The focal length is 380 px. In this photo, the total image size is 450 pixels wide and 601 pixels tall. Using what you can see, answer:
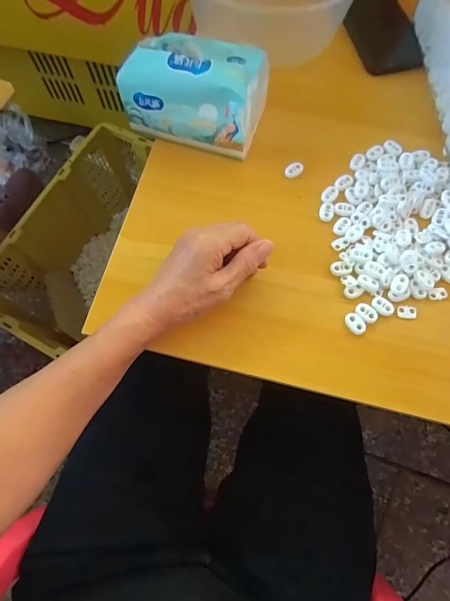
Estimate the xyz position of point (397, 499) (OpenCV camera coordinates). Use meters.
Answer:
(0.361, 0.417, 0.787)

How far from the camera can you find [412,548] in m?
0.740

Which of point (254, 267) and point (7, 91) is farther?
point (7, 91)

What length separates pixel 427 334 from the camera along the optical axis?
0.355 meters

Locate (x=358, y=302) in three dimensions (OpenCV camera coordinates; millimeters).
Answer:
(133, 2, 374)

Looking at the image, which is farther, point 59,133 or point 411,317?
point 59,133

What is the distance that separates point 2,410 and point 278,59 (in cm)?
53.6

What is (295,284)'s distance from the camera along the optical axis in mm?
388

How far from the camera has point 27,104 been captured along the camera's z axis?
96.3cm

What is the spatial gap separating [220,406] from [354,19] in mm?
726

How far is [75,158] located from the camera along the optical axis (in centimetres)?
78.3

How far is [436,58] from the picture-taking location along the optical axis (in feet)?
1.416

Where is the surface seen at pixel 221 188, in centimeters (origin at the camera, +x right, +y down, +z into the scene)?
(-0.4, -12.6, 42.5)

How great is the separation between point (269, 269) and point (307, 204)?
3.54 inches

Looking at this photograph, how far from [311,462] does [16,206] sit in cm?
85.7

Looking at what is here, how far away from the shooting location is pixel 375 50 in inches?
18.52

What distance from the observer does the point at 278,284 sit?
386mm

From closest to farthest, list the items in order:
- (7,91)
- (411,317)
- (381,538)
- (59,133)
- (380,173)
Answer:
(411,317)
(380,173)
(7,91)
(381,538)
(59,133)

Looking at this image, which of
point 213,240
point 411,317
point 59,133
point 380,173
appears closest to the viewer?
point 213,240

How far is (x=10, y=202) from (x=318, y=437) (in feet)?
2.790

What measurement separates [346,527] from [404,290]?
11.25 inches

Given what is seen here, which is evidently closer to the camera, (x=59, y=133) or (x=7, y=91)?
(x=7, y=91)

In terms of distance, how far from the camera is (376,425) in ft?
2.738
